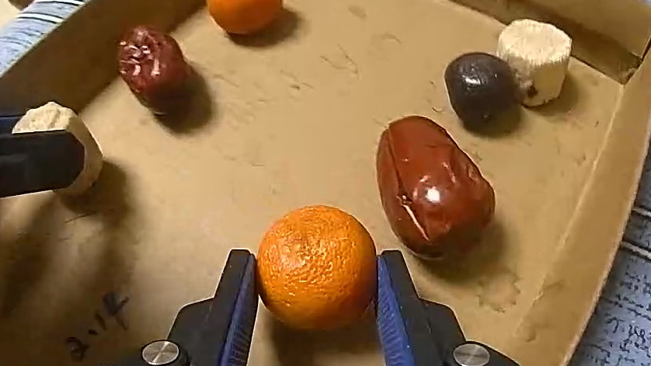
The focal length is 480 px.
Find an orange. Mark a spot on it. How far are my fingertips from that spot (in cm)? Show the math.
Where the fingertips would meet: at (313, 271), depth: about 12.9 cm
Orange: at (315, 258), depth: about 11.2 cm
Forward = object depth - fingertip depth = 11.2 - 12.9 = -1.7 cm
Right of the fingertips: about 0.0 cm
Down from the fingertips: about -0.8 cm
Straight-line distance = sqrt(forward^2 + right^2 + down^2) = sqrt((-1.7)^2 + 0.0^2 + (-0.8)^2) = 1.9 cm
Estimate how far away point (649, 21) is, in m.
0.14
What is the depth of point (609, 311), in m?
0.12
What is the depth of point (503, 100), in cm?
15.3
